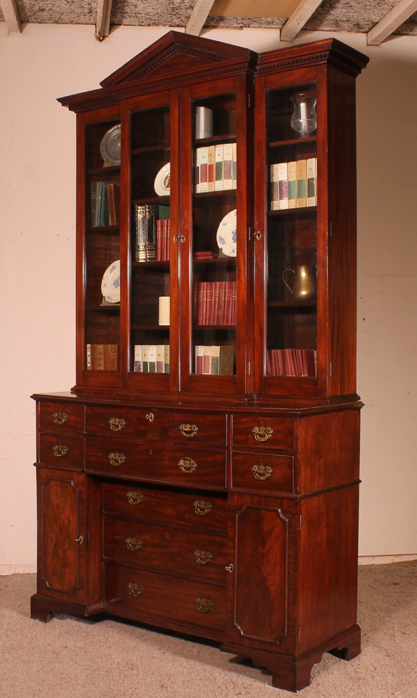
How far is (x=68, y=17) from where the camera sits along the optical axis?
371 centimetres

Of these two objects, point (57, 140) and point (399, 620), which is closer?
point (399, 620)

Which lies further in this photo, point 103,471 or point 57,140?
point 57,140

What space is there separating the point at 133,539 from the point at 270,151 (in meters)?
1.69

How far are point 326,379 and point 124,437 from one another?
0.88 m

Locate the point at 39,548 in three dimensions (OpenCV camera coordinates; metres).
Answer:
(-0.75, 0.89, 3.19)

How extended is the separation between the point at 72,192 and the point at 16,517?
178 cm

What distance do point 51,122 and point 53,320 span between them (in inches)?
41.7

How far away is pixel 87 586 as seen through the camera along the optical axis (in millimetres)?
3051

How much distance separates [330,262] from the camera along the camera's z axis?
2.64 metres

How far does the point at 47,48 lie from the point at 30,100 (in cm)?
28

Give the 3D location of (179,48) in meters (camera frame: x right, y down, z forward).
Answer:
(-0.12, -1.24, 2.96)

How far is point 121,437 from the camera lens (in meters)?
2.96

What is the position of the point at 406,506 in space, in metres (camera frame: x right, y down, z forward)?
(1.08, 0.86, 3.92)

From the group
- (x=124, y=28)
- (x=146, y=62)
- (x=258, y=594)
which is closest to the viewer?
(x=258, y=594)

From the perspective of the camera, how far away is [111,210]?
3.25 metres

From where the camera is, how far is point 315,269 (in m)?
2.67

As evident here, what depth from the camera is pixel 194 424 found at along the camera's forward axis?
108 inches

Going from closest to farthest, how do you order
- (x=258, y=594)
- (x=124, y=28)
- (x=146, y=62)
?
(x=258, y=594)
(x=146, y=62)
(x=124, y=28)

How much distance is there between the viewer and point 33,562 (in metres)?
3.86

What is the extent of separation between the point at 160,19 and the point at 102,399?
206 cm

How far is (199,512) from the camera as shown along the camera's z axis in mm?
2838
